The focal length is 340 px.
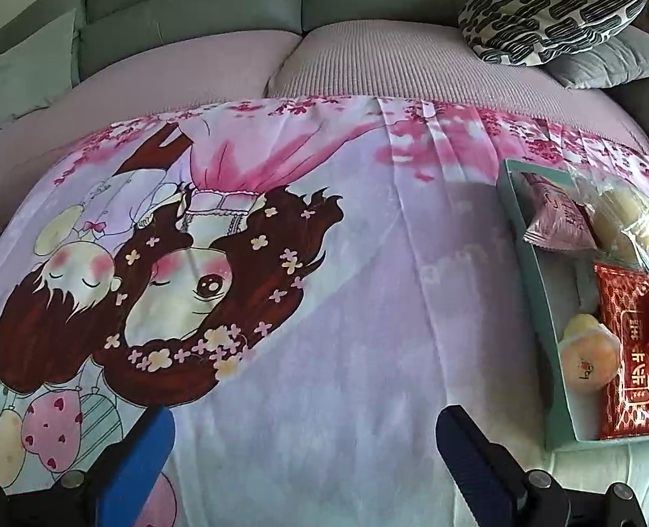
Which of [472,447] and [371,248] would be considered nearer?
[472,447]

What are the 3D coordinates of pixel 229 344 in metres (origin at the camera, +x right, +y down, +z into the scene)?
(-0.057, 0.048, 0.196)

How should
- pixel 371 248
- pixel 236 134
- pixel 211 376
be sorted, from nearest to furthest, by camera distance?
pixel 211 376, pixel 371 248, pixel 236 134

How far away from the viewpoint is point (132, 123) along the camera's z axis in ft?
1.36

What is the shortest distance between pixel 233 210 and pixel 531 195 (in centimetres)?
23.1

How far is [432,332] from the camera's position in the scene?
194 mm

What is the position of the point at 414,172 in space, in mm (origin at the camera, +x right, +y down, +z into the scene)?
(80, -82, 291)

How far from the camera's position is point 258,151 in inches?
12.63

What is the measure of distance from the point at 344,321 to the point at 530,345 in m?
0.12

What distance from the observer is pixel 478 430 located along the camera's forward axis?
3.37 inches

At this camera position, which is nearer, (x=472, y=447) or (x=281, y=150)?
(x=472, y=447)

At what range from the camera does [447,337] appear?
7.52 inches

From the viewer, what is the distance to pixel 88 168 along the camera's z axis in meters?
0.34

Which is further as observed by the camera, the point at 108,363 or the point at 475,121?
the point at 475,121

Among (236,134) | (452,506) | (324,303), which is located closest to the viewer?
(452,506)

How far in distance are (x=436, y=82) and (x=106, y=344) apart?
0.51m

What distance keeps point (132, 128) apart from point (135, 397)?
387 millimetres

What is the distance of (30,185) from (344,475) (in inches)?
31.30

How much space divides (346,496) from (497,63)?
0.66m

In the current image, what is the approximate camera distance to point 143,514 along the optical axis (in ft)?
0.42

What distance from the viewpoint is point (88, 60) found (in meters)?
0.81

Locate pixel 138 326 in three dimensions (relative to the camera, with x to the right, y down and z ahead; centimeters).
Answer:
(-12.8, 4.0, 20.7)

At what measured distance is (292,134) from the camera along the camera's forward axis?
1.119 feet
